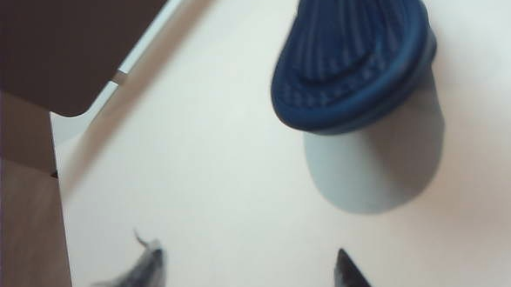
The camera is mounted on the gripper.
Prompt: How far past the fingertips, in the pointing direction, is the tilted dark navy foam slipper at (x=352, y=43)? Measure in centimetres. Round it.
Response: approx. 15 centimetres

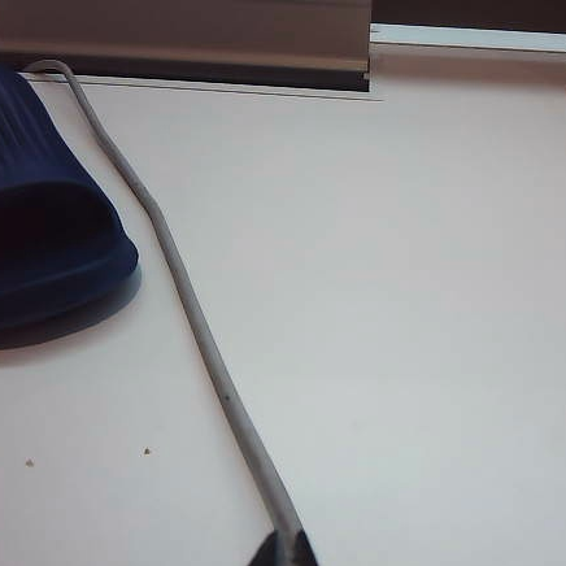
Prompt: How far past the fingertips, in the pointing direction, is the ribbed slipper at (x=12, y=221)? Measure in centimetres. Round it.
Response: approx. 21 centimetres

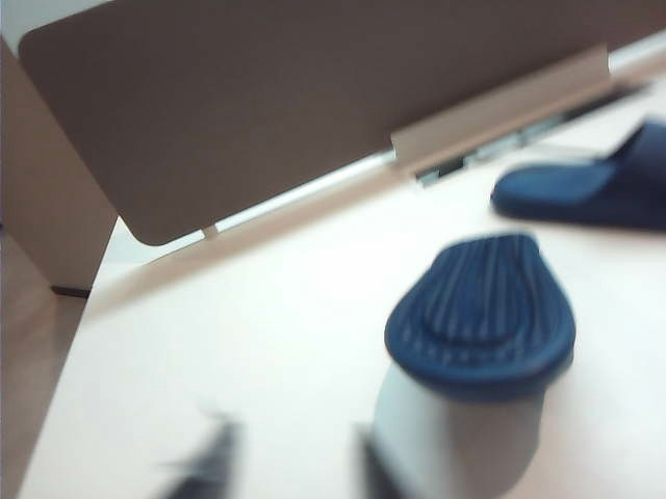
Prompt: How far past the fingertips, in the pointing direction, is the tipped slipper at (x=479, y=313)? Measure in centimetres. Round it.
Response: approx. 17 centimetres

